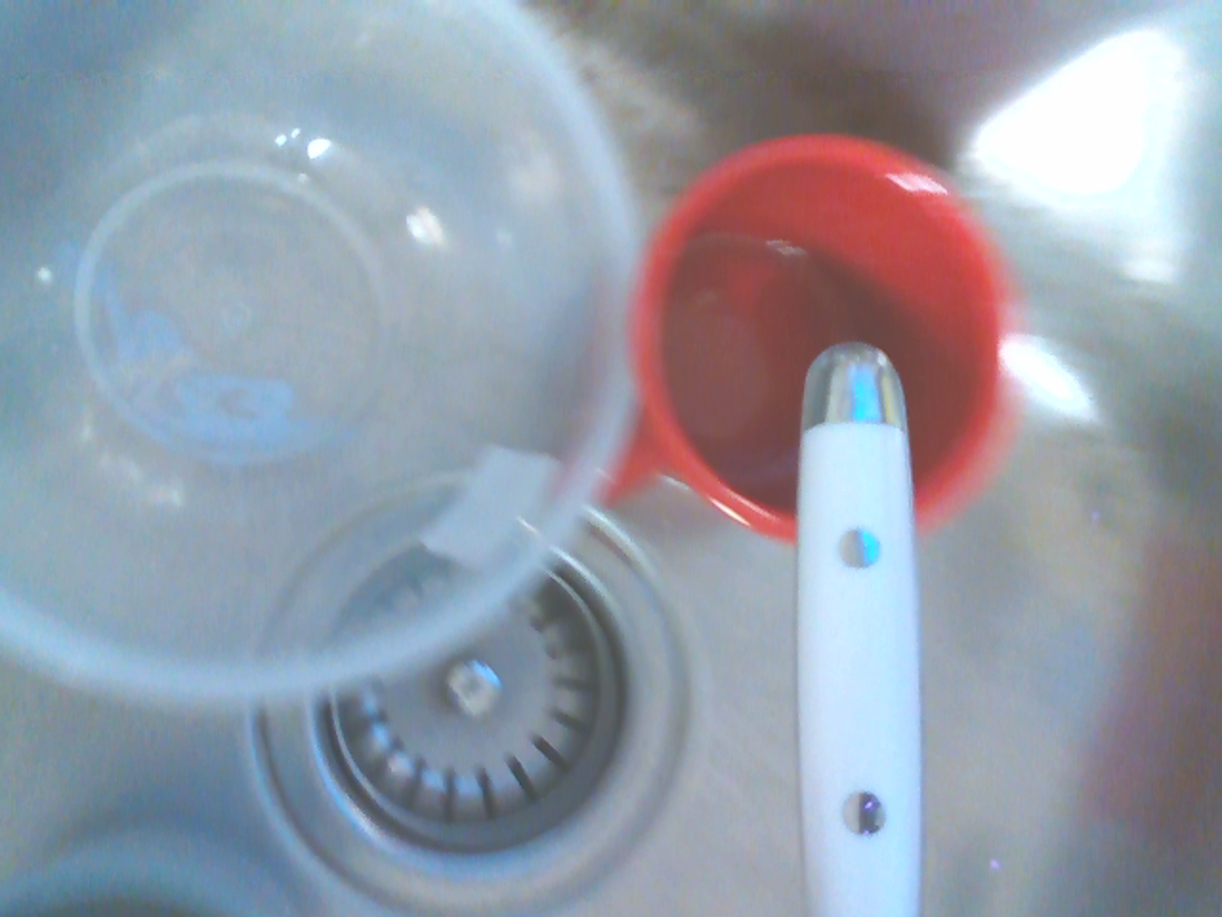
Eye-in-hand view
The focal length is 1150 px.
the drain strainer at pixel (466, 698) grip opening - 5.2 cm.
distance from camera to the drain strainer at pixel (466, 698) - 31.9 cm.
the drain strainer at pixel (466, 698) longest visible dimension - 7.7 cm.
